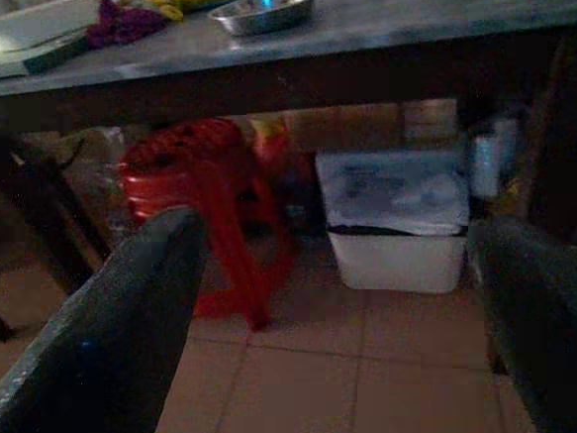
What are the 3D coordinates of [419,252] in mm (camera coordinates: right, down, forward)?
(299, 81, 911)

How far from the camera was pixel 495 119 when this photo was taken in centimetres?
91.1

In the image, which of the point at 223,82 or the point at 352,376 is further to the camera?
the point at 352,376

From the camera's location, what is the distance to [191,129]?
963 millimetres

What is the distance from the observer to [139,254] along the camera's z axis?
0.075 metres

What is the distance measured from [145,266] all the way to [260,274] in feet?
3.057

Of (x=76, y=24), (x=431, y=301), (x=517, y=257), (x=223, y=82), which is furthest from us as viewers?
(x=431, y=301)

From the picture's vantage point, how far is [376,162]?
1.018 m

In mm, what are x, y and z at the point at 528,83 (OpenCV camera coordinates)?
(267, -147, 432)

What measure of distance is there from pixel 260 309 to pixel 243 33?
2.286 feet

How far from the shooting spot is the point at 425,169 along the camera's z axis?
0.973 metres

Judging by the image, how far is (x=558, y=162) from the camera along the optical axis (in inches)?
19.11

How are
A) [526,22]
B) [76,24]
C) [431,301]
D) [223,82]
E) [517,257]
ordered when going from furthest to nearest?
1. [431,301]
2. [76,24]
3. [223,82]
4. [526,22]
5. [517,257]

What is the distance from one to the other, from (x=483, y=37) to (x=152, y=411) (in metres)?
0.457

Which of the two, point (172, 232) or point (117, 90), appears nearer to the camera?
point (172, 232)

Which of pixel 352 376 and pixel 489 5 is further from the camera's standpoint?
pixel 352 376

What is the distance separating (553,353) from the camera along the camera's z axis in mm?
69

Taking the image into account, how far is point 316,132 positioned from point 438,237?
42.3 cm

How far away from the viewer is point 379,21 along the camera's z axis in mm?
434

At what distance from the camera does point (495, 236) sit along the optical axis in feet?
0.293

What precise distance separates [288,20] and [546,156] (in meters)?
0.367

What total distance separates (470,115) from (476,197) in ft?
0.721

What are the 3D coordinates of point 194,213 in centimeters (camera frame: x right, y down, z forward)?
(-2.3, -0.1, 9.7)
